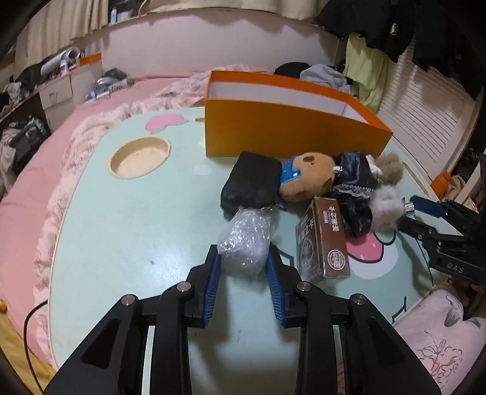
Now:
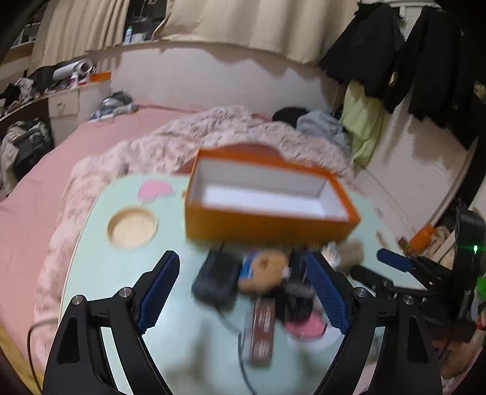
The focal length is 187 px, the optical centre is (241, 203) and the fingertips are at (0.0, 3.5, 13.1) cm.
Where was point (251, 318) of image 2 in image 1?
[306, 230]
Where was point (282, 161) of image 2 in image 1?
[301, 81]
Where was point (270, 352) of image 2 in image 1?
[346, 263]
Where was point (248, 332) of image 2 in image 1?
[305, 249]
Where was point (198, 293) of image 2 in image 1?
[231, 197]
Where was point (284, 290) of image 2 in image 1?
[339, 192]
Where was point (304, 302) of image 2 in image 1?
[362, 208]
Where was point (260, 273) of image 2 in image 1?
[309, 166]
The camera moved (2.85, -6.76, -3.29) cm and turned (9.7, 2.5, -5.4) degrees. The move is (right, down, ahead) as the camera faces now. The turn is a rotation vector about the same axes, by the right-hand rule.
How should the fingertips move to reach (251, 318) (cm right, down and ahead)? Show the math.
Match in image 1: (306, 230)
Lens distortion: too large to triangulate
Estimated depth ≈ 14.4 cm
Right of the camera ≈ 0.9 cm
Down from the camera ≈ 10.2 cm
From the fingertips = (right, down, depth) − fingertips = (0.9, 10.2, 14.4) − (0.0, 3.5, 13.1) = (0.9, 6.7, 1.3) cm
Between the fingers? no
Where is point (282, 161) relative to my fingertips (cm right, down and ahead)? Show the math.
Match in image 1: (301, 81)
Lens distortion: too large to triangulate
Estimated depth ≈ 30.2 cm
Right of the camera ≈ 7.0 cm
Down from the camera ≈ -7.1 cm
From the fingertips = (right, down, depth) − fingertips = (7.0, -7.1, 30.2) − (0.0, 3.5, 13.1) = (7.0, -10.6, 17.1) cm
Between the fingers? no
